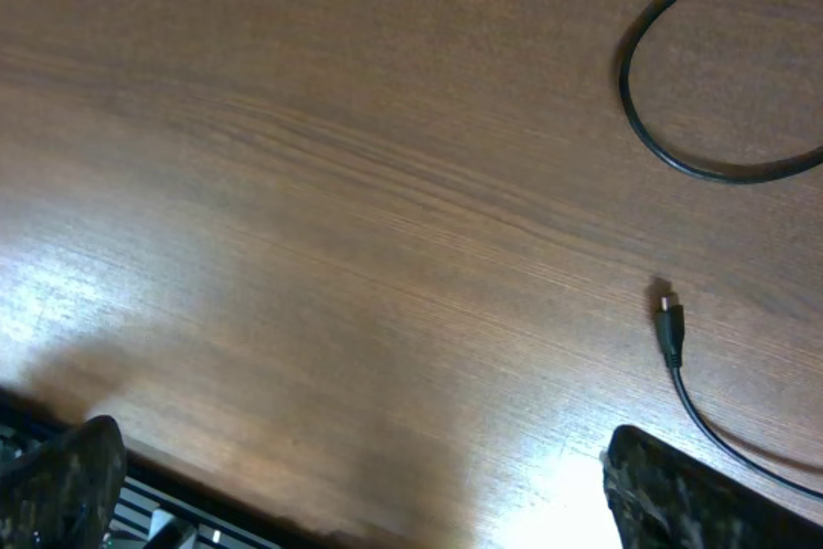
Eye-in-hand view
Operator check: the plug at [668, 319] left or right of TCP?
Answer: Right, that's it.
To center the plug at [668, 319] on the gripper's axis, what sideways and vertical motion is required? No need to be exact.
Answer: Shift 20 cm right and 10 cm down.
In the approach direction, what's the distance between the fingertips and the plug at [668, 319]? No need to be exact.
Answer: 23 cm forward.
